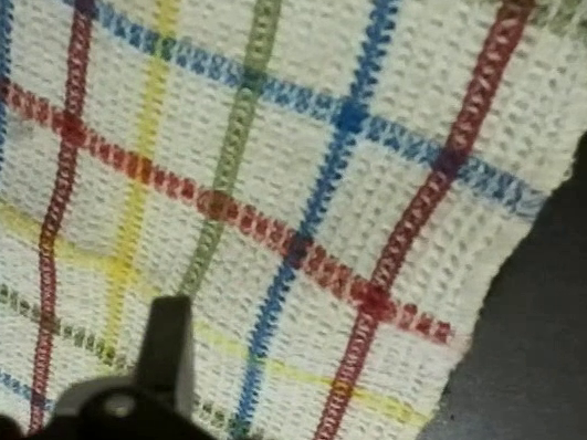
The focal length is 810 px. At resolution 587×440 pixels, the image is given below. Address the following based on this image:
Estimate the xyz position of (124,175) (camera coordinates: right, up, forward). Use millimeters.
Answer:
(-54, 14, 258)

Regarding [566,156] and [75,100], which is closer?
[566,156]

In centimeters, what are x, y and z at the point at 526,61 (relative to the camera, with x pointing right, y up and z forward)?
(5.6, 3.8, 19.8)

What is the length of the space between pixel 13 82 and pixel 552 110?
0.165 m

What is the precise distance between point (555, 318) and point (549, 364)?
1.5cm

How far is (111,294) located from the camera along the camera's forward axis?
28.4cm

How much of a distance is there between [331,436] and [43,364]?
12.0 cm

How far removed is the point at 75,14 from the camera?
241 mm

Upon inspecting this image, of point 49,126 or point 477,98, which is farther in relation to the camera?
point 49,126

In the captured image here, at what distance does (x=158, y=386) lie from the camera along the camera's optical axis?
0.122m

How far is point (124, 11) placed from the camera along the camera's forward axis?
232 mm

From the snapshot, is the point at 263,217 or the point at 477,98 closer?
the point at 477,98

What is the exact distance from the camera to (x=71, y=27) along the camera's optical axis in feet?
0.798

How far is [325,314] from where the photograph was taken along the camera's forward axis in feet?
0.813

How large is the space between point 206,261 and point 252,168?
0.125ft

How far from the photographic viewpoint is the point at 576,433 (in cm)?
23.4

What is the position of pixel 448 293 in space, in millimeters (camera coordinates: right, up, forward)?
(43, -21, 227)

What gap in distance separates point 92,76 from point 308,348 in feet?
0.355

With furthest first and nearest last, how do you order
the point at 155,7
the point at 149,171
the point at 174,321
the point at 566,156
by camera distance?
the point at 149,171
the point at 155,7
the point at 566,156
the point at 174,321

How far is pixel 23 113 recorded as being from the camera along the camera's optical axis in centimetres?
26.5

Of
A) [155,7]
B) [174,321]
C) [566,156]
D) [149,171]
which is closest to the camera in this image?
[174,321]

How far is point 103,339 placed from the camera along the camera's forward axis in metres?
0.295

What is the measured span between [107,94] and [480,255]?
0.120 m
